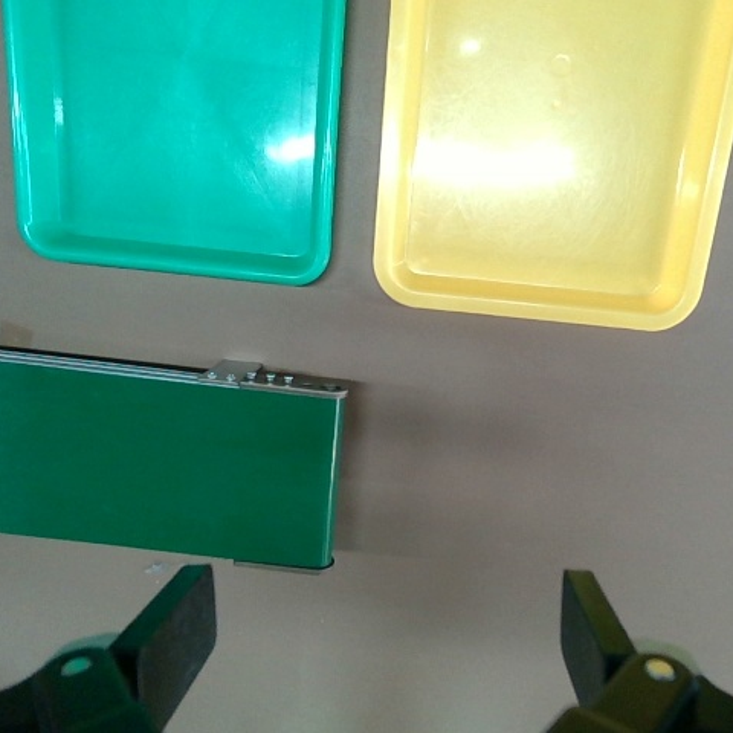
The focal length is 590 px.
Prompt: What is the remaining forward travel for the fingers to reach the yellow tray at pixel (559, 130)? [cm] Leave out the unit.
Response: 33.2

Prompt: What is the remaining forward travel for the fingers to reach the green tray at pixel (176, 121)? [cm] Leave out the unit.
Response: 34.0

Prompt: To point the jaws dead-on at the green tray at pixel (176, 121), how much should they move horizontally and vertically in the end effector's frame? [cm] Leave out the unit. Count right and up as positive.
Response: (-19.3, 22.2)

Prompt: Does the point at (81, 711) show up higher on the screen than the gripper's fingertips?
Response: no

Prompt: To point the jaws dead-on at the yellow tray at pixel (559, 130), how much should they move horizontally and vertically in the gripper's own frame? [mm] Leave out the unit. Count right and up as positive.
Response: (115, 213)

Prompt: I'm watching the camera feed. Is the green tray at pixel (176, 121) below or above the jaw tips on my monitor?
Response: above

